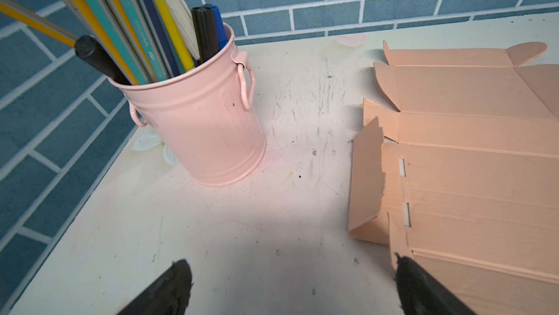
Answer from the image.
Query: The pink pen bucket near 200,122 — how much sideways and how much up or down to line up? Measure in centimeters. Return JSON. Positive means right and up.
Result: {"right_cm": -6.9, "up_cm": 2.9}
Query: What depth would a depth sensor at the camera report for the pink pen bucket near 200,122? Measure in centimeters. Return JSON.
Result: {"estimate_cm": 16.4}
